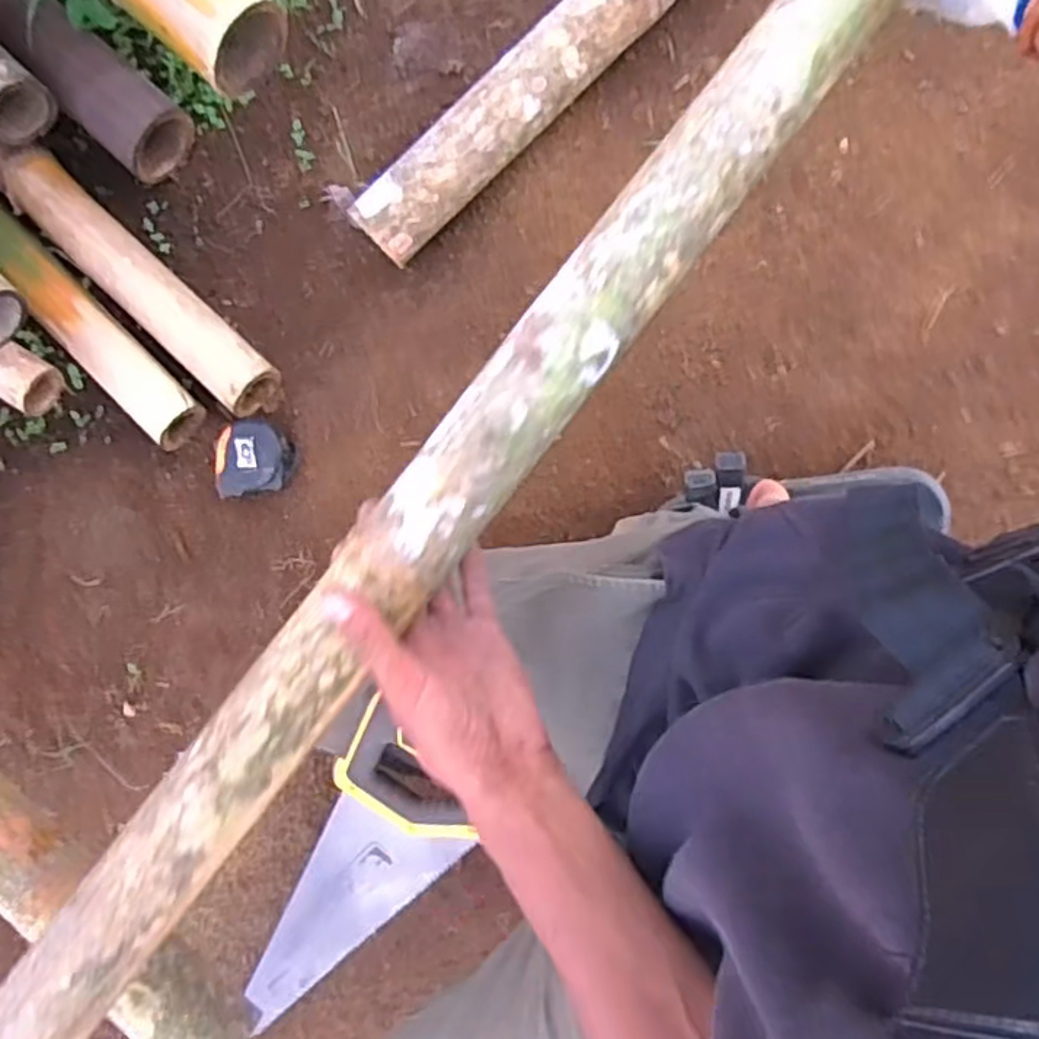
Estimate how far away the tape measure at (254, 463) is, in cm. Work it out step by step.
Edge pixels: (215, 458), (295, 458)
True size ≈ 7.5 cm
Apparent size = 295 − 215 = 80 px
Focal length ≈ 840 px
Depth = focal length × true size / apparent size = 840 × 7.5 / 80 = 78.8 cm
